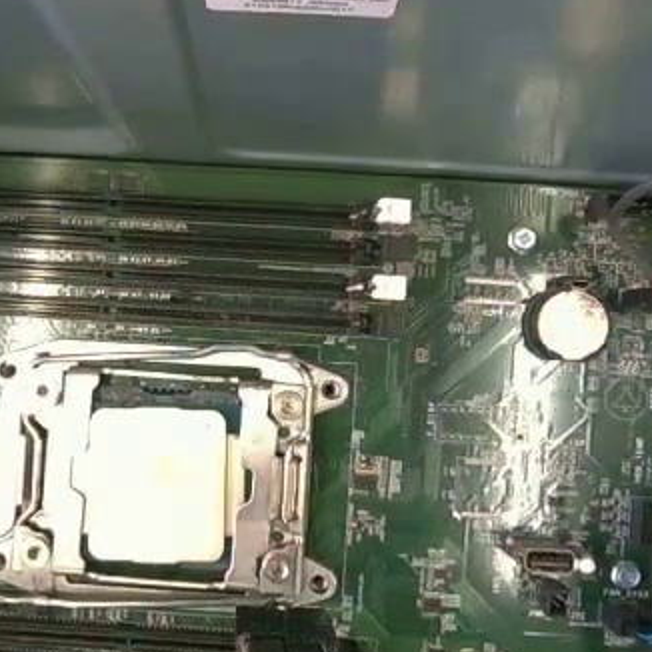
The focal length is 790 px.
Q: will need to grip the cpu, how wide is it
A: 0.044 m
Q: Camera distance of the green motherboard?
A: 0.231 m
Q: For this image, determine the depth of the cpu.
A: 0.224 m
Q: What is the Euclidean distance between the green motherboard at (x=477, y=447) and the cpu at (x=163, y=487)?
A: 0.092 m
